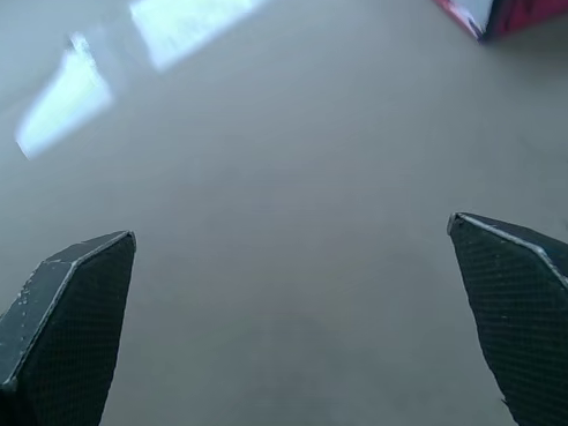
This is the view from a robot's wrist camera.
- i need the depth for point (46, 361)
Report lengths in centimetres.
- 5.9 cm.
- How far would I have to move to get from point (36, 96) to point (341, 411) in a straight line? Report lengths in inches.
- 7.8 in.
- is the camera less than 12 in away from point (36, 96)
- Yes.
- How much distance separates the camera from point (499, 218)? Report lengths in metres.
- 0.128 m.
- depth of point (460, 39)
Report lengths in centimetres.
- 19.3 cm.
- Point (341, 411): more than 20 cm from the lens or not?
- No.
